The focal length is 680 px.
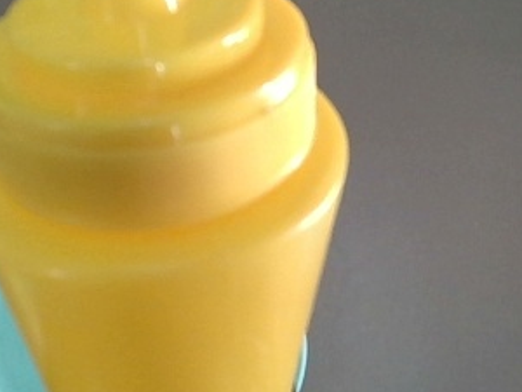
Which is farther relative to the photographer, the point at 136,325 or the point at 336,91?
the point at 336,91

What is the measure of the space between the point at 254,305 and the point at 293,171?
18 mm

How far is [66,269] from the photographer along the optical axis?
0.075m

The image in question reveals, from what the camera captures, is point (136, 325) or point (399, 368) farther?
point (399, 368)

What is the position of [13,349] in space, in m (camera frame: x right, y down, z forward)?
(-0.135, 0.083, 0.369)

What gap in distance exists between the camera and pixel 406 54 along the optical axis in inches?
13.24

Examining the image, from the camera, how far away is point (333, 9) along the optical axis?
0.321 metres

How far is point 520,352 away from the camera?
1.413 feet

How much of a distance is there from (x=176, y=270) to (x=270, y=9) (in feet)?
0.690

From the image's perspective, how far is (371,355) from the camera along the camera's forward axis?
41.4cm

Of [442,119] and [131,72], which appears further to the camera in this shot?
[442,119]

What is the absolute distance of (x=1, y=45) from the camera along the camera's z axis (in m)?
0.076

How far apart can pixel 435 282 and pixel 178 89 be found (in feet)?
1.151

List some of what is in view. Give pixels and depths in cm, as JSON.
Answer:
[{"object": "yellow squeeze bottle", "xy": [152, 255], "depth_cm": 7.5}]

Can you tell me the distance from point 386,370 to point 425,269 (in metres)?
0.073

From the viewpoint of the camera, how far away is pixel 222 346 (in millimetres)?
85

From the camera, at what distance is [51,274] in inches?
2.96

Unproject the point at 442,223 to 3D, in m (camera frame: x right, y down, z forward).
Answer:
(0.103, 0.016, 0.381)
